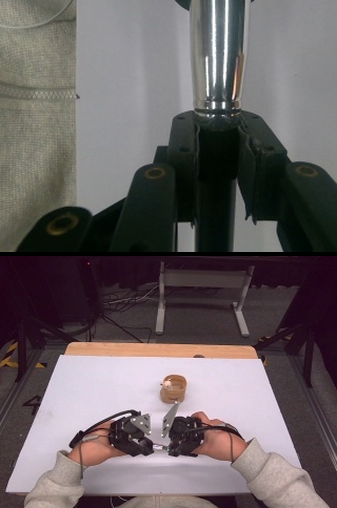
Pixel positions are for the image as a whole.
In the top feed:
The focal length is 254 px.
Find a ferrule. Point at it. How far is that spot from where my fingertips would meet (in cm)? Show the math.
Where the fingertips would meet: pixel (213, 129), depth ≈ 11.2 cm
Ferrule: pixel (217, 51), depth ≈ 8.0 cm
Forward = object depth - fingertip depth = 8.0 - 11.2 = -3.2 cm
Right of the fingertips ≈ -0.1 cm
Down from the fingertips ≈ -2.7 cm
Straight-line distance = √(forward² + right² + down²) = √((-3.2)² + (-0.1)² + (-2.7)²) = 4.2 cm
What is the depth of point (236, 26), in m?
0.078
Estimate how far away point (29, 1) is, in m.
0.196
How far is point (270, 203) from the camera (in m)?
0.076
